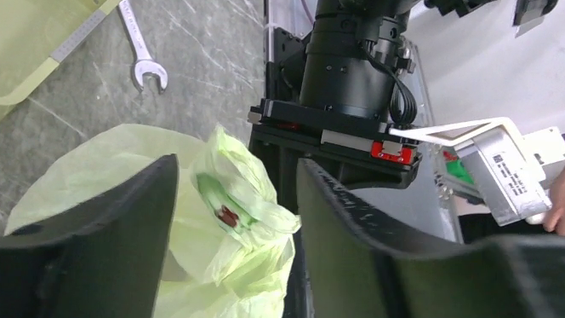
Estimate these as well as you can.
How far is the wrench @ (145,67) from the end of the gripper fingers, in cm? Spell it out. Thirty-seven centimetres.
